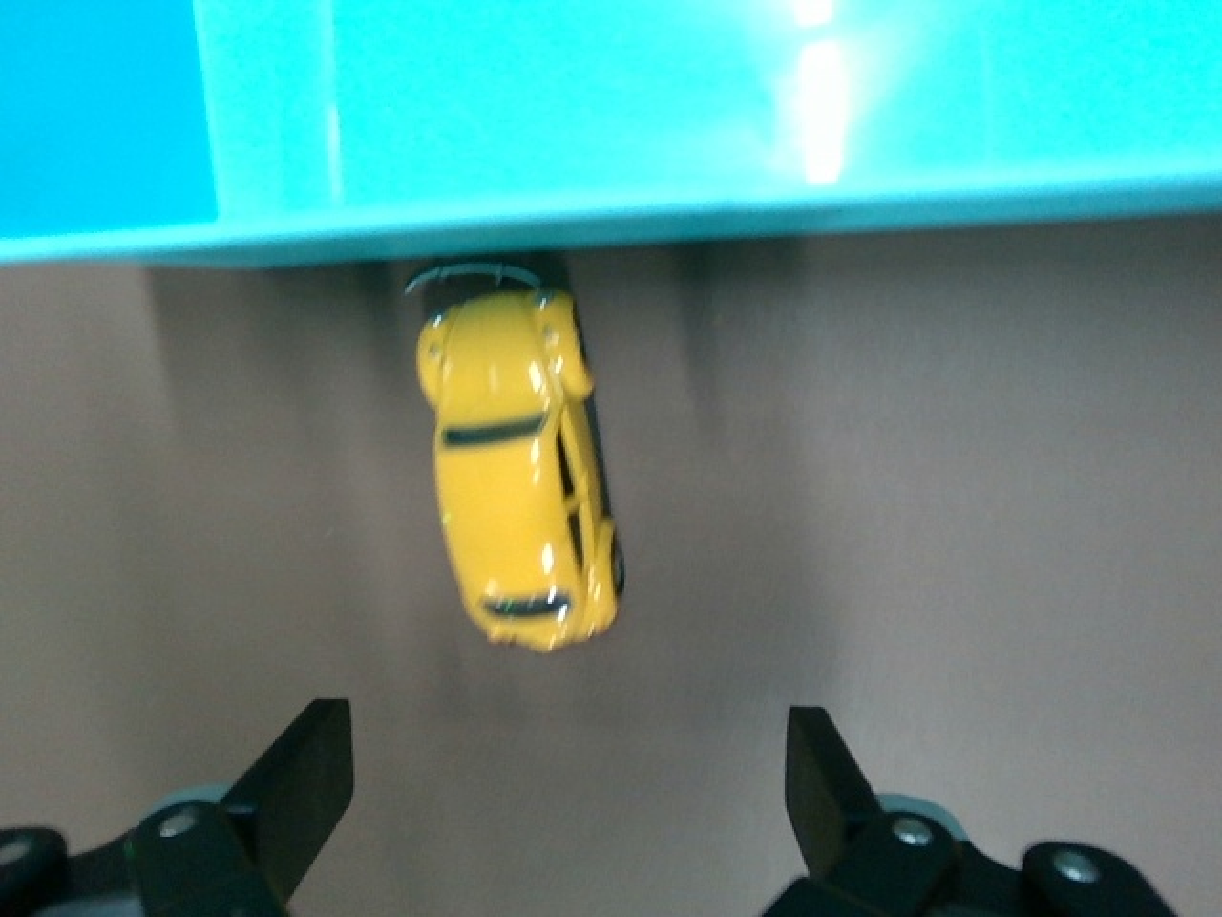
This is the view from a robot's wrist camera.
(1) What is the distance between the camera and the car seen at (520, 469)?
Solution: 20.3 cm
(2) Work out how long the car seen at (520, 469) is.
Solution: 11.8 cm
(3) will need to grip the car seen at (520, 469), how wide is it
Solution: 5.1 cm
